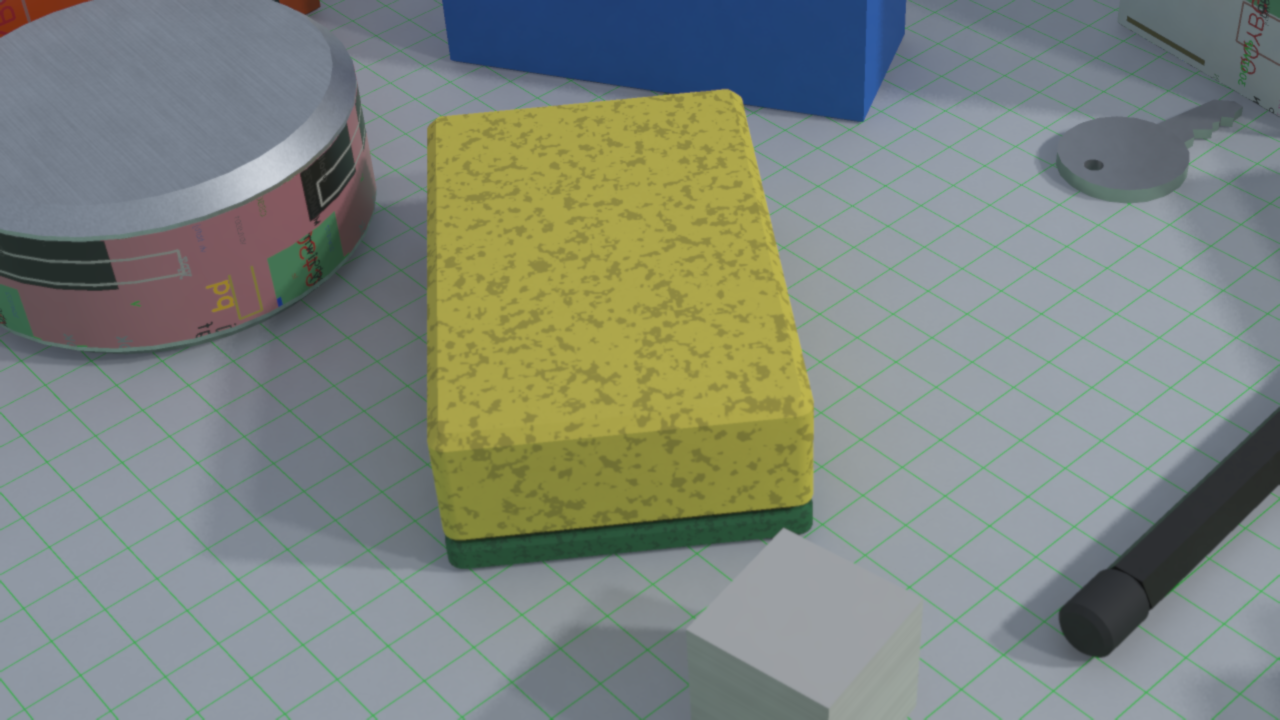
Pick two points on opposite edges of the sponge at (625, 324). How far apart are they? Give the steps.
True span ≈ 6.0 cm
Edges: (427, 345), (791, 308)
Apparent span = √((791 - 427)² + (345 - 308)²) = 366 px
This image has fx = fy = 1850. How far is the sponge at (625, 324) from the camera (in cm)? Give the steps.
Depth = focal length · true span / apparent span = 1850 · 6.0 / 366 = 30.3 cm
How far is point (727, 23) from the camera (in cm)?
39.3
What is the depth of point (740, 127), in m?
0.35
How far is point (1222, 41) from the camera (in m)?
0.40
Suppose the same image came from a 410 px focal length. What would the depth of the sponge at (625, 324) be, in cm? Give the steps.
Depth = focal length · true span / apparent span = 410 · 6.0 / 366 = 6.7 cm
